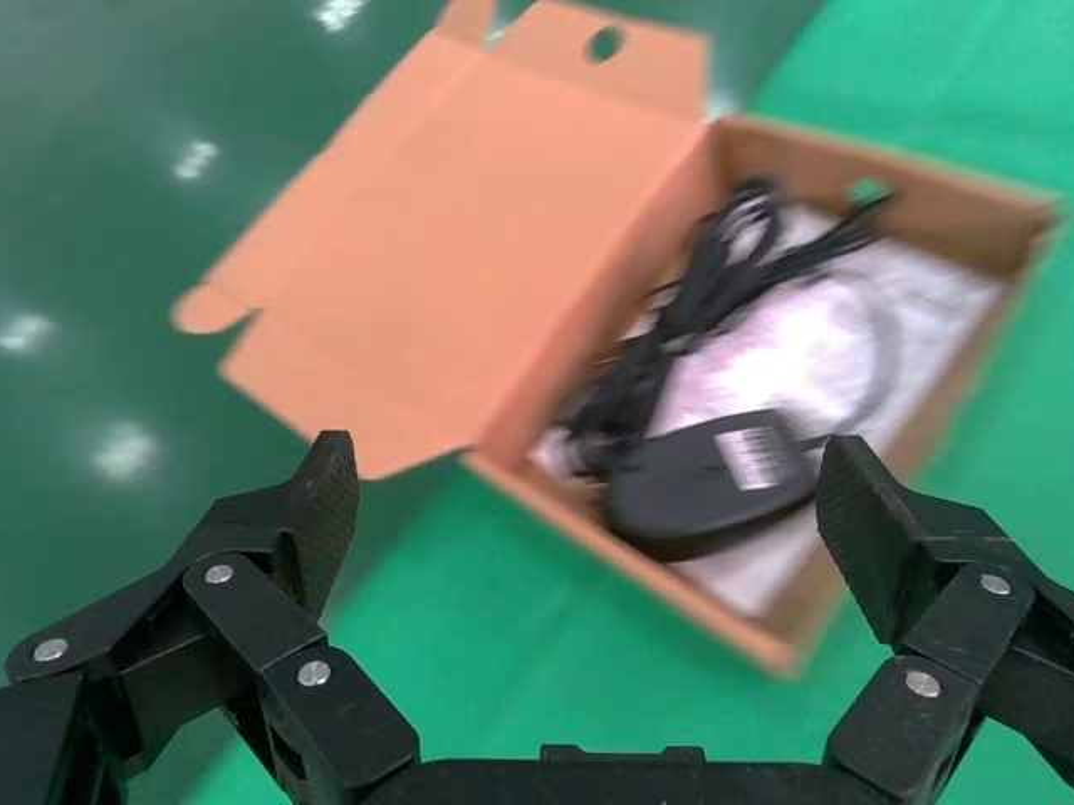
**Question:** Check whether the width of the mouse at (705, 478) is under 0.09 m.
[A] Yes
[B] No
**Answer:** A

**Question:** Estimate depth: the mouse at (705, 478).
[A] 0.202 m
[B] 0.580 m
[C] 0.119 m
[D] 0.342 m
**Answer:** D

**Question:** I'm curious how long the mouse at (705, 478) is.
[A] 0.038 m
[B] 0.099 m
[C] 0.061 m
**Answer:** B

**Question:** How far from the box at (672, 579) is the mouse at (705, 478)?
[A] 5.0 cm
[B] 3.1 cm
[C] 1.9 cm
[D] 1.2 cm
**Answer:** A

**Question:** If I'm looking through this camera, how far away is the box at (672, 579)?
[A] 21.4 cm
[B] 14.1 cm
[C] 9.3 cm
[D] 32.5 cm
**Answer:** D

